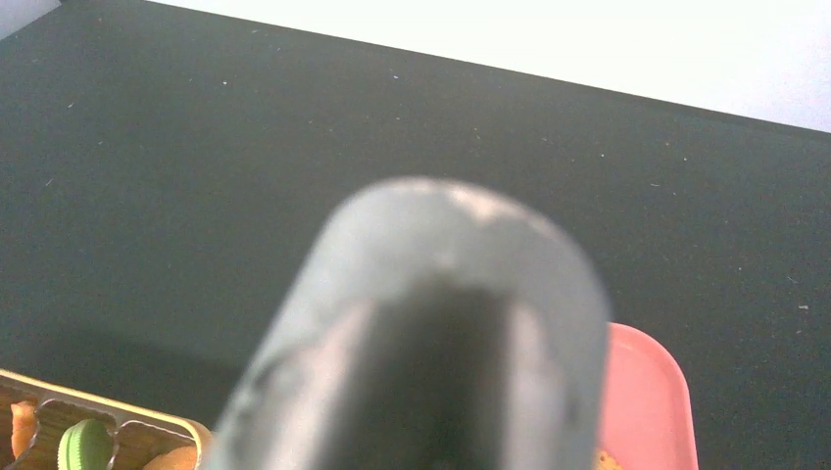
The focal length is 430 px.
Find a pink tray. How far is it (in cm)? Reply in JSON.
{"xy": [648, 438], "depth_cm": 22.1}
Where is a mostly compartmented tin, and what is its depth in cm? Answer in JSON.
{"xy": [157, 441], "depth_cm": 20.1}
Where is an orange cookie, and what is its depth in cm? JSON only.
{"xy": [22, 408], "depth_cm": 20.9}
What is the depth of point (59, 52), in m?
0.48
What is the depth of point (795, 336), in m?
0.25
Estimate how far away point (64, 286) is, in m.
0.30
